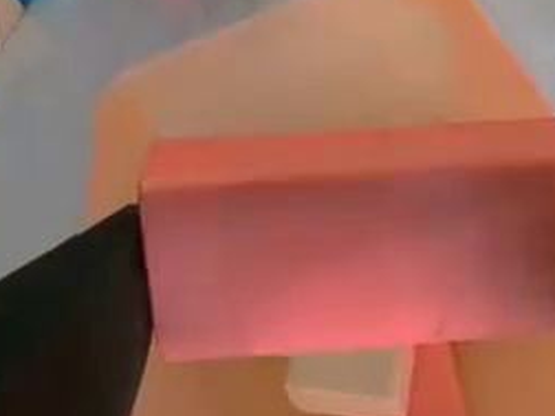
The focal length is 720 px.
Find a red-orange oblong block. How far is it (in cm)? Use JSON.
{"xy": [353, 234], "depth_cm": 9.5}
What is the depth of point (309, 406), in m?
0.19
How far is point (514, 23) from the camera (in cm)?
30.0
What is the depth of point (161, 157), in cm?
10.1
